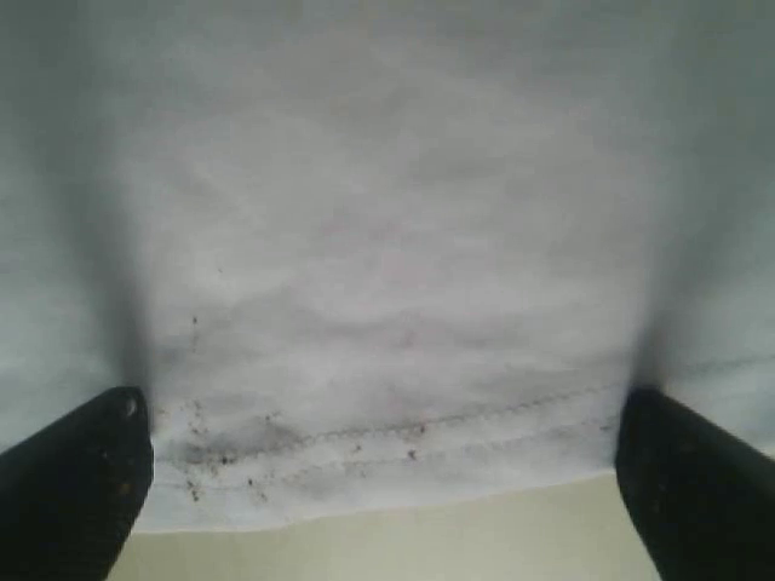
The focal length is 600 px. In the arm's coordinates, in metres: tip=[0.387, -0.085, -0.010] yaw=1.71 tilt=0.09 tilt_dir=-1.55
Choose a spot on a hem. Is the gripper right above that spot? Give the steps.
Hem: pixel (365, 449)
Going straight down, the gripper lands at: (384, 415)
Offset right in the picture ≈ -0.003 m
Offset up in the picture ≈ -0.009 m
Picture right, in the arm's axes = (cos(yaw), sin(yaw)) = (cos(1.71), sin(1.71)) = (-0.139, 0.990)
Picture up, in the arm's axes = (-sin(yaw), cos(yaw)) = (-0.990, -0.139)
Move = offset right · picture right + offset up · picture up = -0.003 · (-0.139, 0.990) + (-0.009) · (-0.990, -0.139) = (0.009, -0.002) m
Target = tip + move = (0.387, -0.085) + (0.009, -0.002) = (0.396, -0.087) m
Length of the move = √(0.009² + (-0.002)²) = 0.009 m
Lined up (within 0.02 m)? 0.009 < 0.02, so yes
